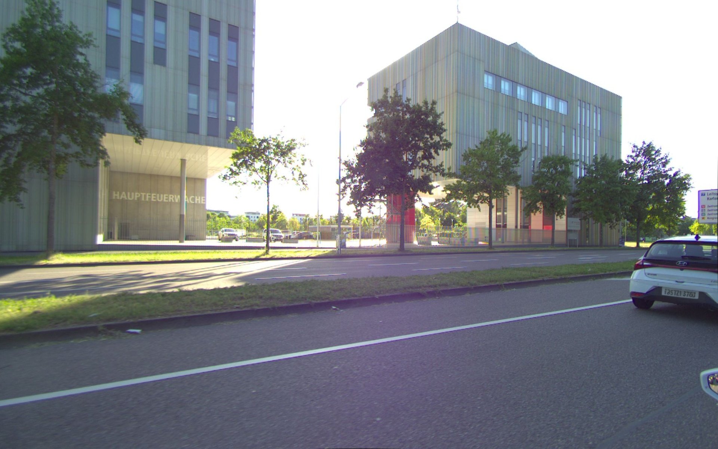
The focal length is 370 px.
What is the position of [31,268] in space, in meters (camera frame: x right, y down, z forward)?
(-12.16, 1.44, 13.58)

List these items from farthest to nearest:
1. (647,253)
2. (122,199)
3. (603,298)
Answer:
(122,199) → (603,298) → (647,253)

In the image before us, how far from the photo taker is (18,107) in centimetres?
1541

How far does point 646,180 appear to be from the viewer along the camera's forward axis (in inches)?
1818

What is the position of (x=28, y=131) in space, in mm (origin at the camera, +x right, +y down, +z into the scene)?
(-15640, -4298, 17290)

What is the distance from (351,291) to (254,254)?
14156 millimetres

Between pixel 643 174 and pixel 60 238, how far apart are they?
59.2m

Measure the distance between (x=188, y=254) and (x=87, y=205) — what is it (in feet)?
30.3

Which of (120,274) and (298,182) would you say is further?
(298,182)

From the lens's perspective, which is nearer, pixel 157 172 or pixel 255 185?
pixel 255 185

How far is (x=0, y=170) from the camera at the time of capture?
16761 mm

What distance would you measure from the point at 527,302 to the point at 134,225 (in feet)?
139

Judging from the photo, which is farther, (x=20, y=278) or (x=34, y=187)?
(x=34, y=187)

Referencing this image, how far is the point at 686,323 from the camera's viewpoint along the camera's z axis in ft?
19.3

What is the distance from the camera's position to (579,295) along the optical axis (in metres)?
8.08

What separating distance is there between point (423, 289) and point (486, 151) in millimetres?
24186

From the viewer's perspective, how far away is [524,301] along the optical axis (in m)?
7.45

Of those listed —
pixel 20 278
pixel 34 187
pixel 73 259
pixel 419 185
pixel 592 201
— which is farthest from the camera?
pixel 592 201

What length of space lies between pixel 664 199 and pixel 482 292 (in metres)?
52.8

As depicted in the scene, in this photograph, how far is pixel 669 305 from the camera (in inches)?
235

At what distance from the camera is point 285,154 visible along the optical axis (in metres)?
22.7

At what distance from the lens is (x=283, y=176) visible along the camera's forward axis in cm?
2289

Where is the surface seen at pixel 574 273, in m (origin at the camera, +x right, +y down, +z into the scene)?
(6.32, 1.33, 10.96)
